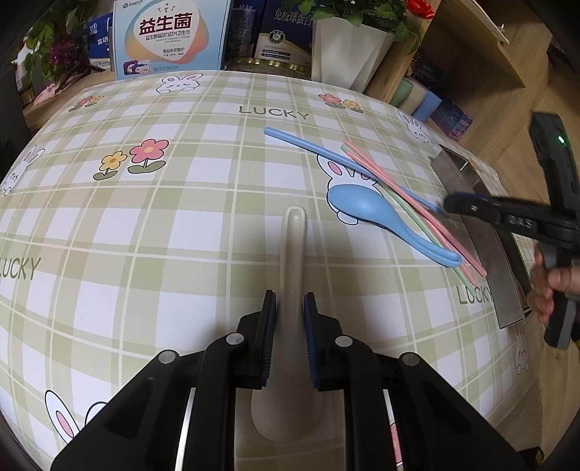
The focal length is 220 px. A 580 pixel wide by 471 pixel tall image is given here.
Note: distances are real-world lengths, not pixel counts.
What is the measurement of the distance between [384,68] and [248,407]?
57.6 centimetres

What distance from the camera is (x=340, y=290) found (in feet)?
0.475

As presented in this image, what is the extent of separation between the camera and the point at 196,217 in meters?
0.148

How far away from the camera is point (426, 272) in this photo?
172mm

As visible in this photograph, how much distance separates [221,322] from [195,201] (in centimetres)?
9.0

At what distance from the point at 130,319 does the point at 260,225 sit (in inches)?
4.26

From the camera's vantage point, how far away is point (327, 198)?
18.7cm

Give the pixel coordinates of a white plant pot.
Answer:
[348,51]

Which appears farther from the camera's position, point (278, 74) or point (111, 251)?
point (278, 74)

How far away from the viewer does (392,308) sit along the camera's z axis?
14.6 cm

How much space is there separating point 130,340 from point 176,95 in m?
0.307

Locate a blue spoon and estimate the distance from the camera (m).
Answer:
[363, 207], 0.172 m

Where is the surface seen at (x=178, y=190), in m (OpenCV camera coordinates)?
(-0.085, -0.039, 0.156)

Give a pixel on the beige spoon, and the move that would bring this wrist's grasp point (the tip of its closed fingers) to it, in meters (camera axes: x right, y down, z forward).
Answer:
[294, 254], offset (0.004, -0.026, 0.014)

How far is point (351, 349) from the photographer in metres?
0.074

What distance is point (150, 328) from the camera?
0.103 metres

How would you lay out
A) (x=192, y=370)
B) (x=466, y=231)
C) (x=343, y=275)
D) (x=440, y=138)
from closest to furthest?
1. (x=192, y=370)
2. (x=343, y=275)
3. (x=466, y=231)
4. (x=440, y=138)

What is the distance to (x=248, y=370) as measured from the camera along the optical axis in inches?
2.67

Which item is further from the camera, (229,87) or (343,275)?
(229,87)

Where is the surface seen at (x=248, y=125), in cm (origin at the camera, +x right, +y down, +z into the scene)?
(-4.4, -12.8, 22.1)
